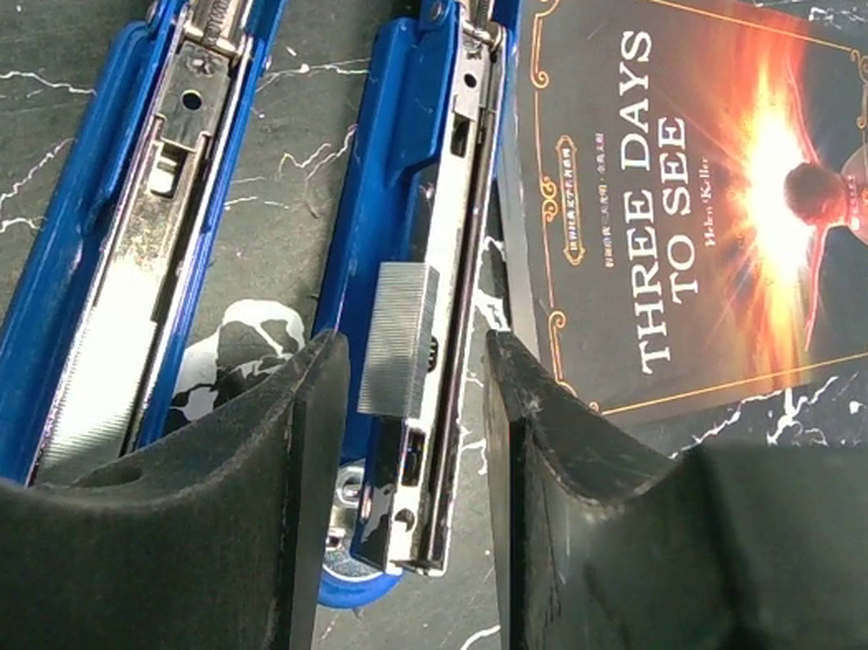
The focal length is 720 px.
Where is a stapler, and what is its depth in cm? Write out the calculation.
Position in the image: (415, 194)
Opposite edges: (336, 218), (484, 238)
Span in pixels = √((484 − 336)² + (238 − 218)²) = 149 px
Real span ≈ 3.8 cm
Distance = focal length × real span / span in pixels = 720 × 3.8 / 149 = 18.4 cm
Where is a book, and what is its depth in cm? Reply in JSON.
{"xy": [693, 232], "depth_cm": 25.0}
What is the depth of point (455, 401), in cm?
16.4
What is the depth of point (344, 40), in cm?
19.5
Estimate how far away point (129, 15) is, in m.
0.165
